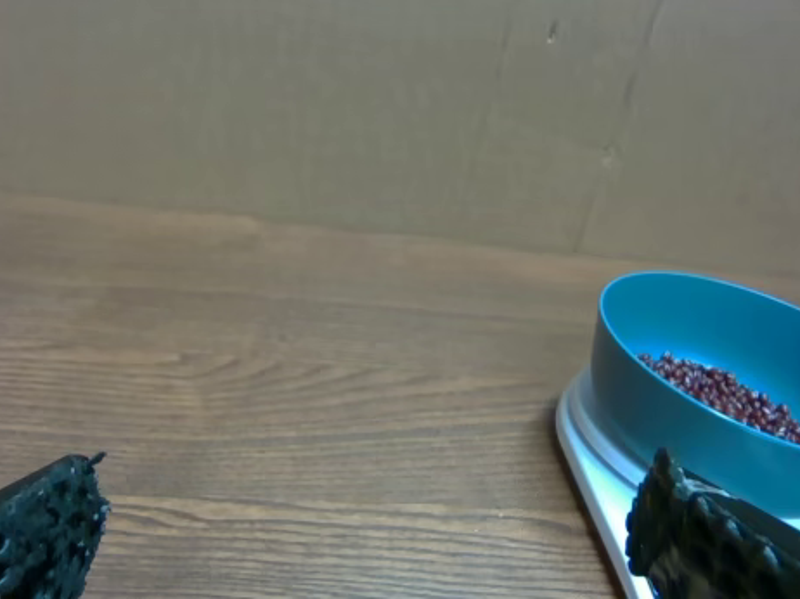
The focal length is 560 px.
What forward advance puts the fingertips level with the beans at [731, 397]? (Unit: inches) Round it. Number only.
8
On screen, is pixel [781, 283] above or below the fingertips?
above
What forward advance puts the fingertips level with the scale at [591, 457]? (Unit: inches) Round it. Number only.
7
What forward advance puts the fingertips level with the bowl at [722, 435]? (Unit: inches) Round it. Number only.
5
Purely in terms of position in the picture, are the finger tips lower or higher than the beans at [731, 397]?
lower
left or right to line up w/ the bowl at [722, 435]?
right
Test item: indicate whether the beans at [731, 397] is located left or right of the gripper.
right
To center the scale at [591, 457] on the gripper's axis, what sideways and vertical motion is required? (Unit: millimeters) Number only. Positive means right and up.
+123, -157
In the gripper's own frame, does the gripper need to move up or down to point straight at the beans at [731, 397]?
down
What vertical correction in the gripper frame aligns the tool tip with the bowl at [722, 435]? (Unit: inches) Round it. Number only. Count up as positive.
-4
